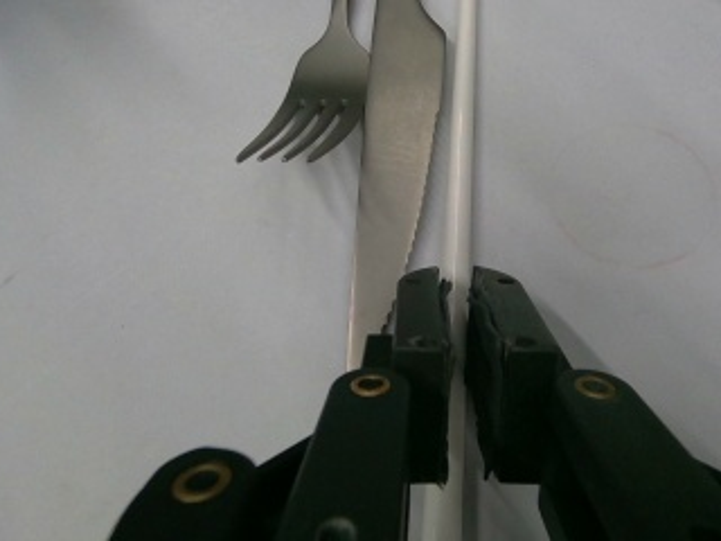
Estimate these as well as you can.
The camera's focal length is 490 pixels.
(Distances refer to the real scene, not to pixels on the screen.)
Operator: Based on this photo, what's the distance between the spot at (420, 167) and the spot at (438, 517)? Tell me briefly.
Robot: It's about 8.0 centimetres.
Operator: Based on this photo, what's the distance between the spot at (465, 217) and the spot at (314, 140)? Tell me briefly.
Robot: It's about 4.6 centimetres.
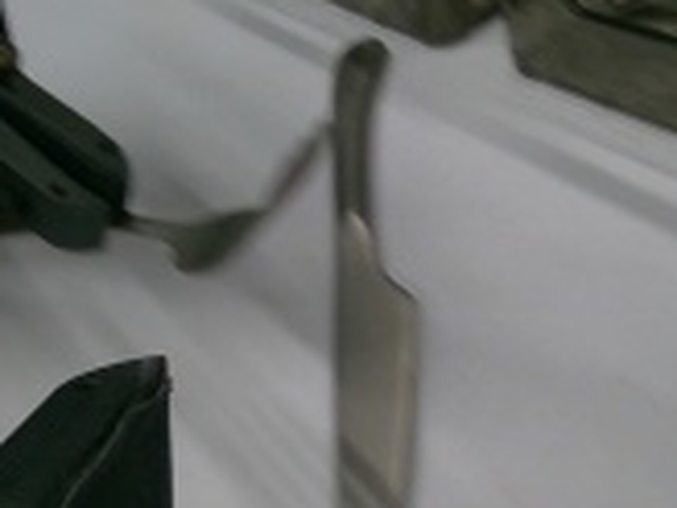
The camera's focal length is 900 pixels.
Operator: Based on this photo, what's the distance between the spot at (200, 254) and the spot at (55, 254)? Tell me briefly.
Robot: It's about 5.9 centimetres.
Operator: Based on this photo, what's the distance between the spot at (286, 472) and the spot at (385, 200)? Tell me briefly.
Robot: It's about 9.7 centimetres.
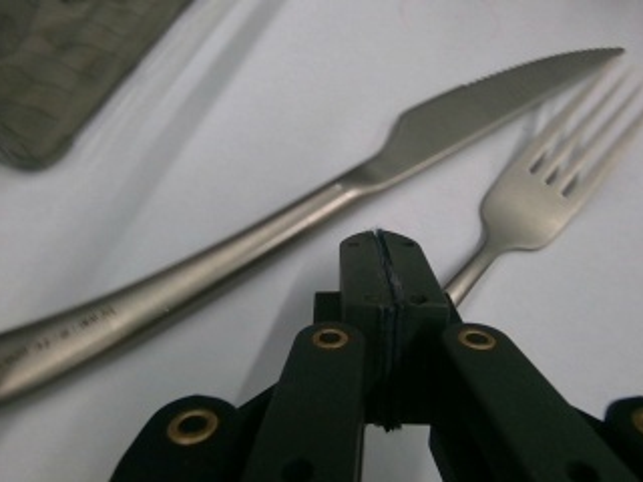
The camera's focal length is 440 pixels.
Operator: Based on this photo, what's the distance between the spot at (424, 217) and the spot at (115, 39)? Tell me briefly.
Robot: It's about 10.9 centimetres.
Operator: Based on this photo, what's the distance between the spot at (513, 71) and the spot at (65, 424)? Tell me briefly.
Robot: It's about 17.0 centimetres.
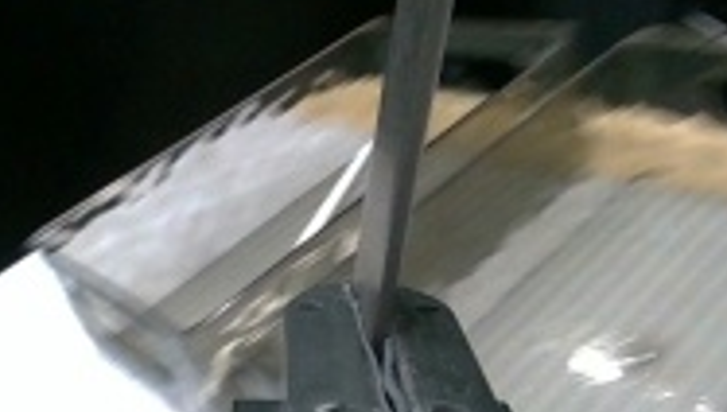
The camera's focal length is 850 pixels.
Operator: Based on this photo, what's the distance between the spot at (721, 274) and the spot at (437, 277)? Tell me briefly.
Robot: It's about 12.0 centimetres.
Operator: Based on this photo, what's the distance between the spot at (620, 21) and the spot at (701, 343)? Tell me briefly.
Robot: It's about 127.2 centimetres.
